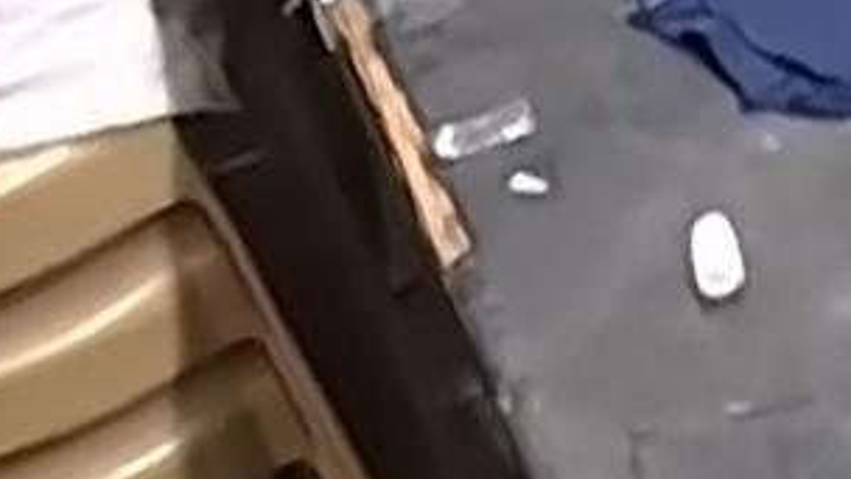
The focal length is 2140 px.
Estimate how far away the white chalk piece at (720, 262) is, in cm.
52.9
